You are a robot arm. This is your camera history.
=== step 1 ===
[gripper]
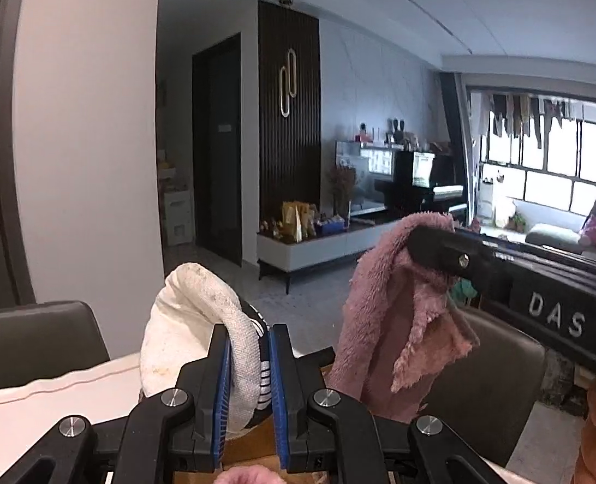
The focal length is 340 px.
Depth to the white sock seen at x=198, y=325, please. It's roughly 13.3 centimetres from the lens.
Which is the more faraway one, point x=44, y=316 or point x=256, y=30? Point x=256, y=30 lies farther out.
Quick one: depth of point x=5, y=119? Roughly 78.5 centimetres from the viewpoint.
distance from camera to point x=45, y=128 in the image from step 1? That's 90.3 centimetres.
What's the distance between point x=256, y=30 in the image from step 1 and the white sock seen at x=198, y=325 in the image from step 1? 271.9 centimetres
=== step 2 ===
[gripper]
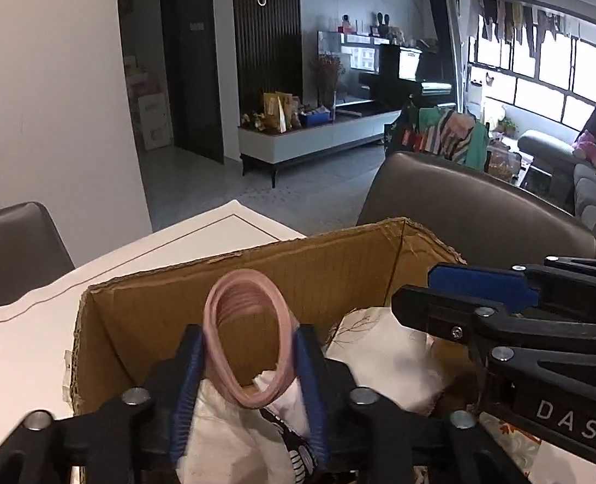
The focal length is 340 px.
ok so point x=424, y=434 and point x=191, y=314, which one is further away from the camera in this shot The farther one is point x=191, y=314.
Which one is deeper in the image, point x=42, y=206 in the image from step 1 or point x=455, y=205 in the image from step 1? Point x=455, y=205 in the image from step 1 is more distant.
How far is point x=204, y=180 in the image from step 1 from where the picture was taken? The depth is 330.9 centimetres.
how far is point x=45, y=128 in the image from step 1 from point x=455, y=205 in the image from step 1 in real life Just about 423.1 centimetres.
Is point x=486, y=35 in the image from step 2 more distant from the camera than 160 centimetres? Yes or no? yes
